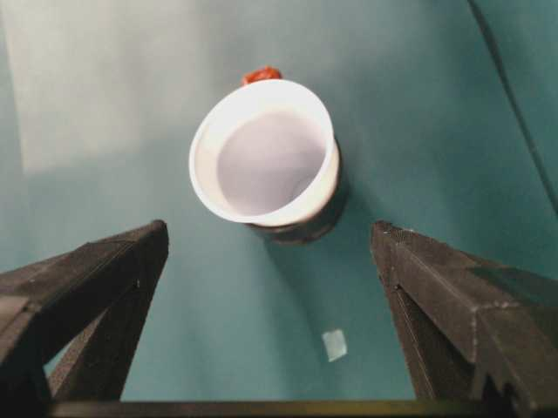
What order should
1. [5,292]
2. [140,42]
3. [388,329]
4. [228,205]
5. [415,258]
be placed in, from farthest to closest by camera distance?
1. [140,42]
2. [388,329]
3. [228,205]
4. [415,258]
5. [5,292]

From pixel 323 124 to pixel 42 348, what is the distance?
235 mm

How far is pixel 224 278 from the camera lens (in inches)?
14.18

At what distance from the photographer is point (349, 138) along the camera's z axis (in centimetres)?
36.4

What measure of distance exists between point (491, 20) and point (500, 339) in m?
0.356

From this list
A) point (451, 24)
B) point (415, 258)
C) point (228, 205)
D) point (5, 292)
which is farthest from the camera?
point (451, 24)

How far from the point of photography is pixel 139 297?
0.110 metres

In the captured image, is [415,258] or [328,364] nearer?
[415,258]

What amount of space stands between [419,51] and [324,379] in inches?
8.88

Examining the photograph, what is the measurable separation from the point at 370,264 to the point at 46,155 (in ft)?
0.829

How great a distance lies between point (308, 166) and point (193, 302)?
11.6 cm

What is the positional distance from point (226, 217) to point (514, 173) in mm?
187

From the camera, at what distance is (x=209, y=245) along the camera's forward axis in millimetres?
367

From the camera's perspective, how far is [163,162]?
1.266ft

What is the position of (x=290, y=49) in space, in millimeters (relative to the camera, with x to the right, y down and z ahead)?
(0, -132, 386)

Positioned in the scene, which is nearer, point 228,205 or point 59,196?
point 228,205

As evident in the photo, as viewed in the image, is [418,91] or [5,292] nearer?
[5,292]

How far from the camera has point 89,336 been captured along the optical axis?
9.5cm

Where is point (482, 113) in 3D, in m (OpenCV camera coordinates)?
(0.124, -0.078, 0.351)

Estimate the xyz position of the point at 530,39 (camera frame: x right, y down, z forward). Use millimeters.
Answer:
(158, -129, 355)

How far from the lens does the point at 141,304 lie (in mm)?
111

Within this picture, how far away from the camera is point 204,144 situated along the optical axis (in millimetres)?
300

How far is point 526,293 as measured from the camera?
0.237 ft
